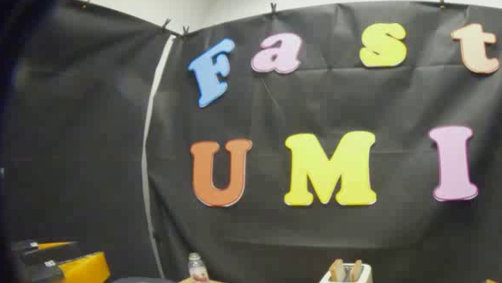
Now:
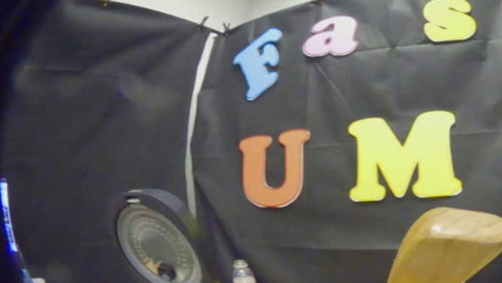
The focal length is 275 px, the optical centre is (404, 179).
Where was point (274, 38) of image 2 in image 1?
[227, 48]
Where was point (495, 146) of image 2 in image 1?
[408, 165]
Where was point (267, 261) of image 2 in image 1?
[214, 254]
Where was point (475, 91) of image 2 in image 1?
[396, 115]
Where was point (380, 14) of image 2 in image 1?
[324, 34]
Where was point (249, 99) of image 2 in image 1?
[200, 106]
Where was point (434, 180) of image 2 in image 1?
[354, 191]
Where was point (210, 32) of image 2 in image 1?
[170, 34]
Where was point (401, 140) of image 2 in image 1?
[328, 155]
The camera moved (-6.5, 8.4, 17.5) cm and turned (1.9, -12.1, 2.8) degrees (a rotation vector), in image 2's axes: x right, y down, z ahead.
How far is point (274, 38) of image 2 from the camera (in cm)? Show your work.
Same point in image 1: (227, 48)
Lens distortion: too large to triangulate
Estimated depth ≈ 103.0 cm
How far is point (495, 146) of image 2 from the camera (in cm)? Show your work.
Same point in image 1: (408, 165)
Lens distortion: too large to triangulate
Estimated depth ≈ 82.1 cm
